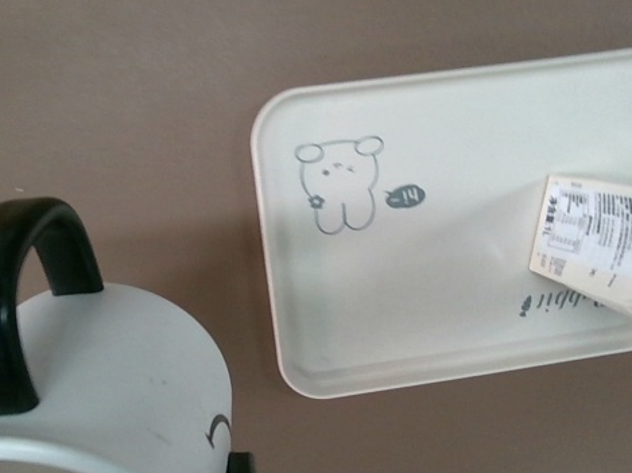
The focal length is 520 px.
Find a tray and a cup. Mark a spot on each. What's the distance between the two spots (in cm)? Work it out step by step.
Tray: at (403, 183), depth ≈ 35.9 cm
Cup: at (82, 410), depth ≈ 11.8 cm
Difference across the image ≈ 17.0 cm
Depth difference = 35.9 − 11.8 = 24.1 cm
Total distance = √(difference across the image² + depth difference²) = √(17.0² + 24.1²) = 29.5 cm
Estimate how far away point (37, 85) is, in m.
0.324
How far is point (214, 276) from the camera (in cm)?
36.6
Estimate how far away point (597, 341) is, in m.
0.405
